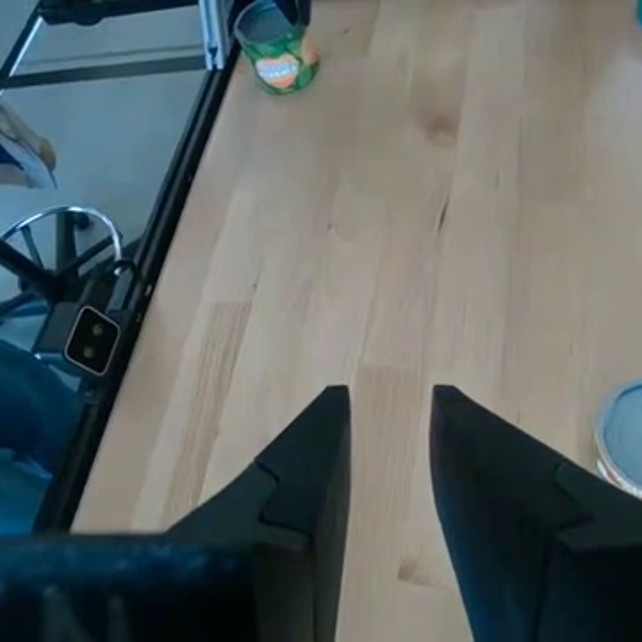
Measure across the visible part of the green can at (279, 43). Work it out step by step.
Physical size ≈ 5.6 cm
Opposite edges: (249, 59), (305, 31)
Size in the image = sqrt((305 - 249)^2 + (59 - 31)^2) = 63 px
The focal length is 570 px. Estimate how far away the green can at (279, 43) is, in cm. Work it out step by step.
Distance from the camera = focal length * physical size / size in the image = 570 * 5.6 / 63 = 50.7 cm
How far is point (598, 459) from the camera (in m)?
0.330
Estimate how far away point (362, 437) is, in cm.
37.7
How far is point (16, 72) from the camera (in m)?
2.243
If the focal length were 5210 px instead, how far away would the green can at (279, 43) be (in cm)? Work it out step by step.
Distance from the camera = focal length * physical size / size in the image = 5210 * 5.6 / 63 = 463.1 cm
